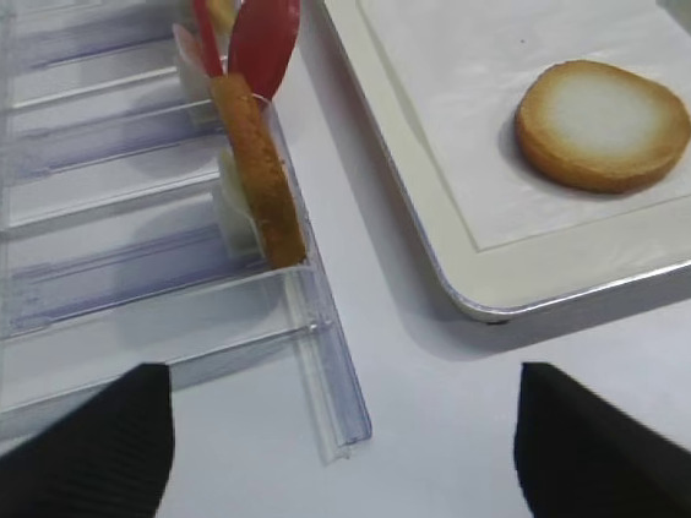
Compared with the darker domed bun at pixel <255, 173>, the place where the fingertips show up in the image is lower.
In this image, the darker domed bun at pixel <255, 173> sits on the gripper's left.
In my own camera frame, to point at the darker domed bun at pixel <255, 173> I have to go up.
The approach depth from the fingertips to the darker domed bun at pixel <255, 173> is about 5.8 inches.
